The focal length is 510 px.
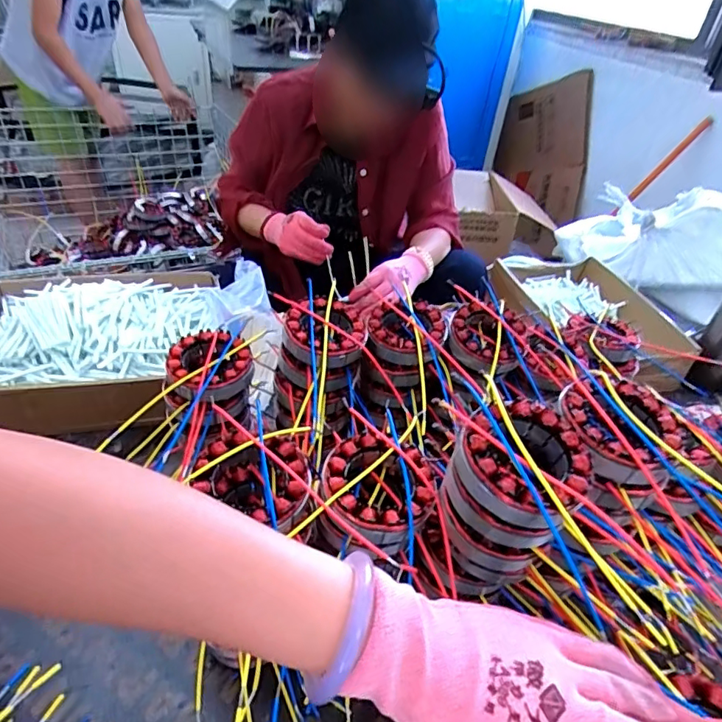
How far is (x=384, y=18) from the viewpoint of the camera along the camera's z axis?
858 millimetres

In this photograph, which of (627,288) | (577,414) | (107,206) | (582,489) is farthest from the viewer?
(107,206)

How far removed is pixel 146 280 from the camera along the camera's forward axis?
2.550ft

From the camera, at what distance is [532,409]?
1.205ft

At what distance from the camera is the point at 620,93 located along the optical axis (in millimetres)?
1692

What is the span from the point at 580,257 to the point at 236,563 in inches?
40.31

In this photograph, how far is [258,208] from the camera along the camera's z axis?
1.028 metres

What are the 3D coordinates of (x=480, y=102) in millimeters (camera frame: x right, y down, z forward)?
(481, -1040, 2049)

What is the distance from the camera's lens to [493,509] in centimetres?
32.5

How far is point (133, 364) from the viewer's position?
0.645 metres

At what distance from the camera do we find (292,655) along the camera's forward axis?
0.229m

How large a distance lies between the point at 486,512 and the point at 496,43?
210.9 cm

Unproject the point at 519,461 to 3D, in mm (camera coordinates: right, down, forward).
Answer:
(101, 64, 325)

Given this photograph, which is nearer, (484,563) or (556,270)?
(484,563)

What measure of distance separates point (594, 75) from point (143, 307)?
1763 mm

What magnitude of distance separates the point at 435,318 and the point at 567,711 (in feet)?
1.255

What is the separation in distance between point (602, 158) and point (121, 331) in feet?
5.673

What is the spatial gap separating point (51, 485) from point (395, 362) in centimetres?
37.7

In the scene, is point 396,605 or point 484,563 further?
point 484,563

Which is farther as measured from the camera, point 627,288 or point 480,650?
point 627,288

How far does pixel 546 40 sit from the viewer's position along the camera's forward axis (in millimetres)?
1886

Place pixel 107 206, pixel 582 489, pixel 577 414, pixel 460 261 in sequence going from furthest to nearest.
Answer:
1. pixel 107 206
2. pixel 460 261
3. pixel 577 414
4. pixel 582 489

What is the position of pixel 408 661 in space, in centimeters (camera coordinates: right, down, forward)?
(2.2, 14.0, 23.7)
